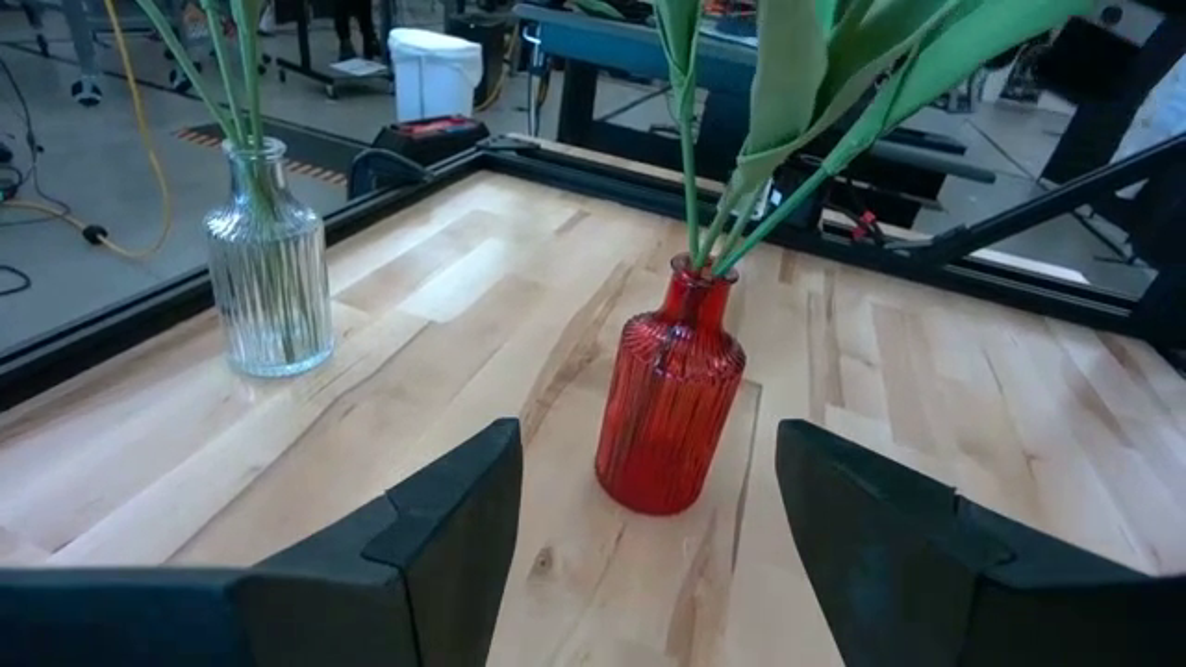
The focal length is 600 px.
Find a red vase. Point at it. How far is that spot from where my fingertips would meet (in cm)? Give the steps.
Where the fingertips would meet: at (653, 443), depth: about 11.0 cm
Red vase: at (671, 401), depth: about 26.6 cm
Ahead = object depth - fingertip depth = 26.6 - 11.0 = 15.6 cm
Right of the fingertips: about 2.2 cm
Down from the fingertips: about 0.8 cm
Straight-line distance = sqrt(ahead^2 + right^2 + down^2) = sqrt(15.6^2 + 2.2^2 + 0.8^2) = 15.8 cm
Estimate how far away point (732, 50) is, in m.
0.921
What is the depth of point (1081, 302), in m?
0.600
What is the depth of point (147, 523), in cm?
25.5
